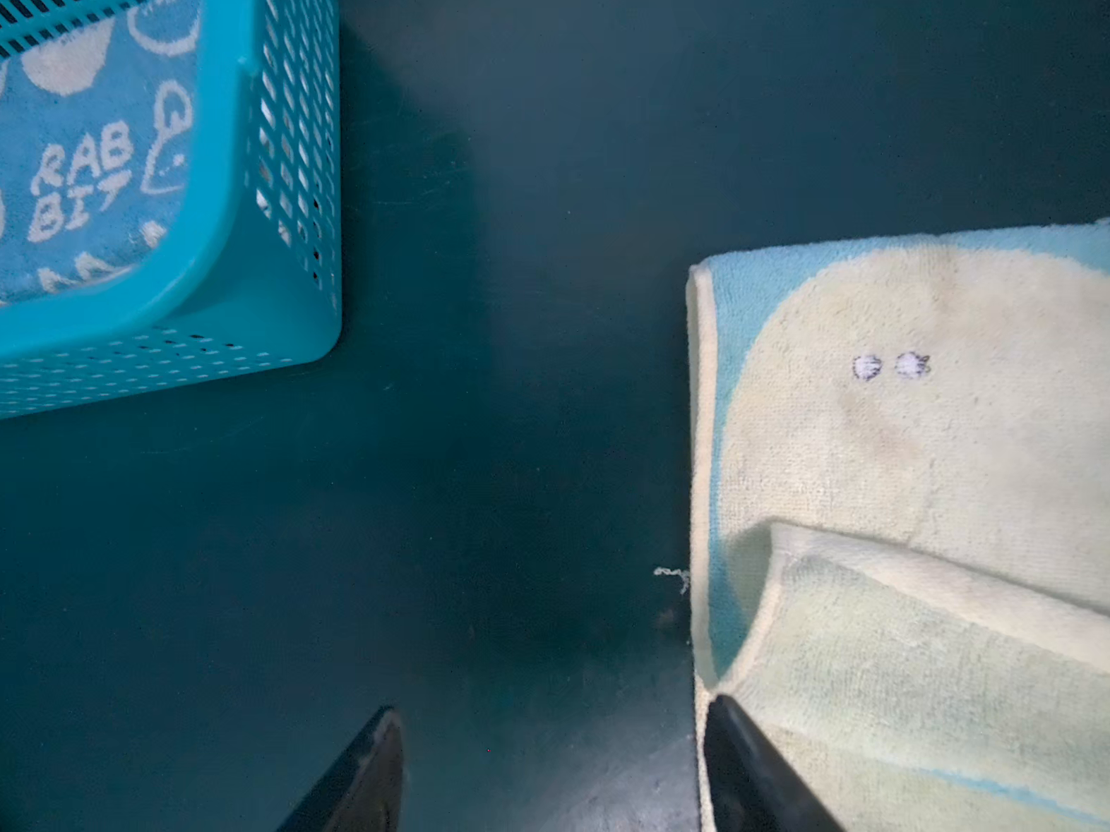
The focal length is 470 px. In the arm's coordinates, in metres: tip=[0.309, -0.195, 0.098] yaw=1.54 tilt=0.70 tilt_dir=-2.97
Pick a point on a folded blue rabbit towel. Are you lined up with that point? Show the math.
Folded blue rabbit towel: pixel (27, 190)
Where the gripper would land if lowered vertically: (585, 634)
Offset right in the picture ≈ -0.256 m
Offset up in the picture ≈ 0.184 m
Picture right, in the arm's axes = (cos(yaw), sin(yaw)) = (cos(1.54), sin(1.54)) = (0.031, 1.000)
Picture up, in the arm's axes = (-sin(yaw), cos(yaw)) = (-1.000, 0.031)
Move = offset right * picture right + offset up * picture up = -0.256 * (0.031, 1.000) + 0.184 * (-1.000, 0.031) = (-0.192, -0.250) m
Target = tip + move = (0.309, -0.195) + (-0.192, -0.250) = (0.117, -0.445) m
Distance to move = sqrt((-0.192)^2 + (-0.250)^2) = 0.315 m
Lined up (within 0.02 m)? 0.315 >= 0.02, so no
